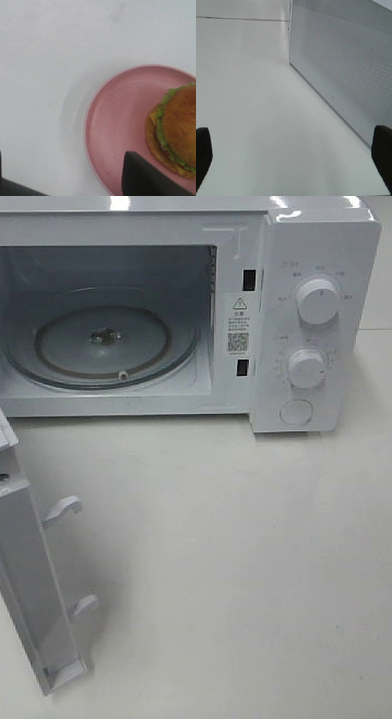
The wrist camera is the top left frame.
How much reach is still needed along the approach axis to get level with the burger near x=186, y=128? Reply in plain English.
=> To be level with the burger near x=186, y=128, the gripper must still advance 12.8 cm.
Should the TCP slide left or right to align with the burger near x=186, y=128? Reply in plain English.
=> In this image, the burger near x=186, y=128 sits on the gripper's right.
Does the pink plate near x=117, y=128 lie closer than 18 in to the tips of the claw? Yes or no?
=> yes
